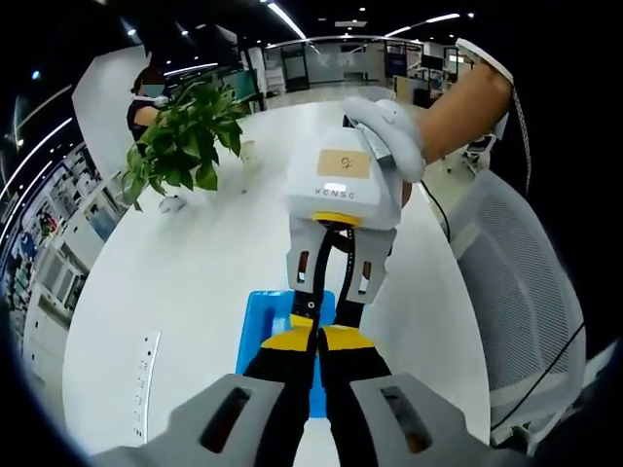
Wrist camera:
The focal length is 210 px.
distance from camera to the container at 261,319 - 11.3 inches.
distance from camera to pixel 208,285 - 14.0 inches.
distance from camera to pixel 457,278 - 11.6 inches.
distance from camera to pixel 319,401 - 7.8 inches.
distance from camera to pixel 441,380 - 7.5 inches.
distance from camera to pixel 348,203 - 3.7 inches.
